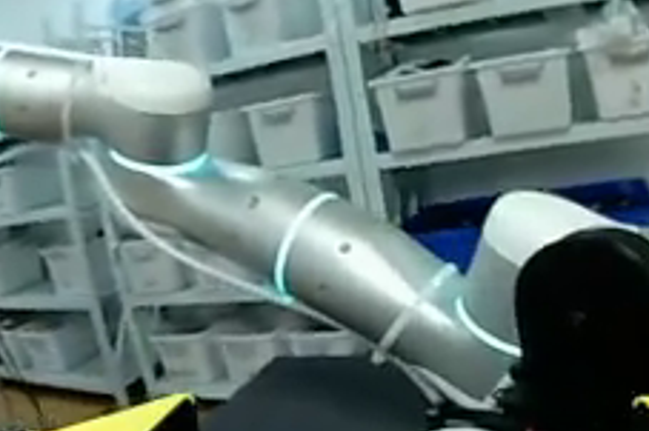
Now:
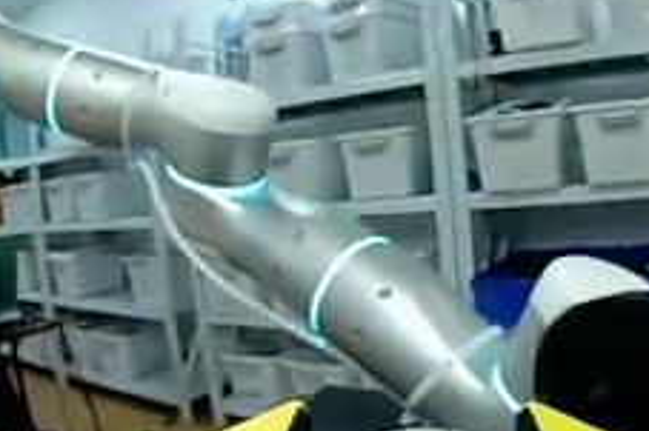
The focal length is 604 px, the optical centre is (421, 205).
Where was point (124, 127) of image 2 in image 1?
[64, 119]
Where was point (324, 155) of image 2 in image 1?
[232, 127]
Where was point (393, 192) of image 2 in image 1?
[302, 158]
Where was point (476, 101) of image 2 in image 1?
[376, 64]
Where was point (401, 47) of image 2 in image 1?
[301, 15]
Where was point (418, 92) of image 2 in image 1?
[320, 59]
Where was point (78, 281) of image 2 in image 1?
out of view
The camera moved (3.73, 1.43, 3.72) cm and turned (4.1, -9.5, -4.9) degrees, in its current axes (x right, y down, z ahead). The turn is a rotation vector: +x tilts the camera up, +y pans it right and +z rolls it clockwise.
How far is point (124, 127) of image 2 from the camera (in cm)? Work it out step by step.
Match in image 1: (64, 119)
Lens distortion: too large to triangulate
Depth ≈ 53.1 cm
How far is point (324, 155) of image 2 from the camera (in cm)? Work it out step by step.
Match in image 1: (232, 127)
Lens distortion: too large to triangulate
Depth ≈ 202.9 cm
